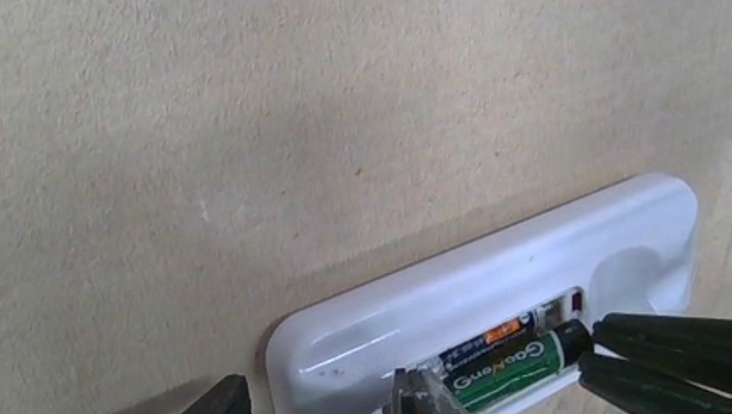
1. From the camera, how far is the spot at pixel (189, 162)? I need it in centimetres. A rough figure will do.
Depth: 14 cm.
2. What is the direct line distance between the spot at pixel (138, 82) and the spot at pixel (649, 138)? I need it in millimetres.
148 mm
